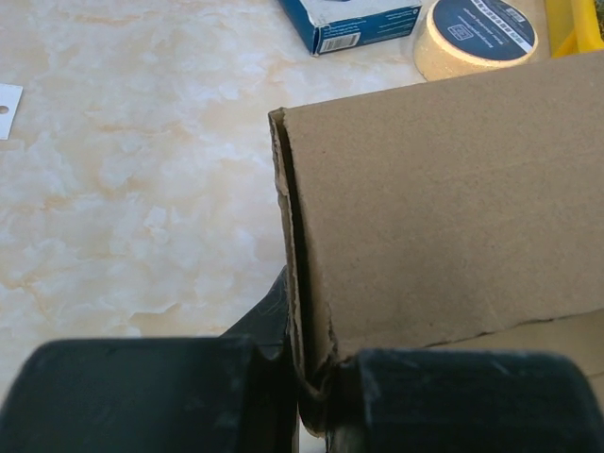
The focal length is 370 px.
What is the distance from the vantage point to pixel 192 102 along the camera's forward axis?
1.021 ft

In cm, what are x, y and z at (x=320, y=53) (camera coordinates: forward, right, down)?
(34.6, 1.3, -16.4)

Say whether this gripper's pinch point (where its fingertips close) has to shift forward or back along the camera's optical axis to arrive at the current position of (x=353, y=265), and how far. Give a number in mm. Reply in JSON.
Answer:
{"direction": "back", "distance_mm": 63}

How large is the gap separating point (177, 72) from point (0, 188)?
0.539ft

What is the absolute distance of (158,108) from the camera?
1.001 ft

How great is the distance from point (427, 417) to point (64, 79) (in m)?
0.379

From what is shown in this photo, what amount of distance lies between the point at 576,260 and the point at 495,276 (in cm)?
2.0

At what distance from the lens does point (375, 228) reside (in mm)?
91

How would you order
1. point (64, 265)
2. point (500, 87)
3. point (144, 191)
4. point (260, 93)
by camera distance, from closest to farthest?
point (500, 87) → point (64, 265) → point (144, 191) → point (260, 93)

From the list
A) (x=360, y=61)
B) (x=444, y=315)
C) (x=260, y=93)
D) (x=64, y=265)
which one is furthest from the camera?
(x=360, y=61)

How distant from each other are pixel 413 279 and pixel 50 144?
305mm

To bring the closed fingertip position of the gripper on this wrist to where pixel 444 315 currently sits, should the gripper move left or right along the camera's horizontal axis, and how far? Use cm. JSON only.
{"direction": "right", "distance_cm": 2.8}

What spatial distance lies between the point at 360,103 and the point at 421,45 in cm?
28.1

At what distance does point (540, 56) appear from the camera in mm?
381

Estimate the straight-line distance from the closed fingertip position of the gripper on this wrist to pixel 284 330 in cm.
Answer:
6.7

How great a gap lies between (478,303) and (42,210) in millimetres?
285

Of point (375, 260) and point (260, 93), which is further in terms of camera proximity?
point (260, 93)

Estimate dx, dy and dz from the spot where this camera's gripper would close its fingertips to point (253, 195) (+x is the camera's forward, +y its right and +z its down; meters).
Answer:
(0.127, -0.041, -0.043)

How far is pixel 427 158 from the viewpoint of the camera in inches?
3.91

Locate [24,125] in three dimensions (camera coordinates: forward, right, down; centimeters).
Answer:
(28.5, -22.1, -8.0)

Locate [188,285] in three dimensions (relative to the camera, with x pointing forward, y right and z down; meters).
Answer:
(0.242, -0.078, 0.038)

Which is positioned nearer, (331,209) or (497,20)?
(331,209)

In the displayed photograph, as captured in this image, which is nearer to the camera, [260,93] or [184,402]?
[184,402]

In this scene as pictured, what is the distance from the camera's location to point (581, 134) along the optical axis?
0.100 meters

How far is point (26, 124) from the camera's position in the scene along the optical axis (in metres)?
0.286

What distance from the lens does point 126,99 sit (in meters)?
0.306

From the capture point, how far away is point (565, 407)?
3.0 centimetres
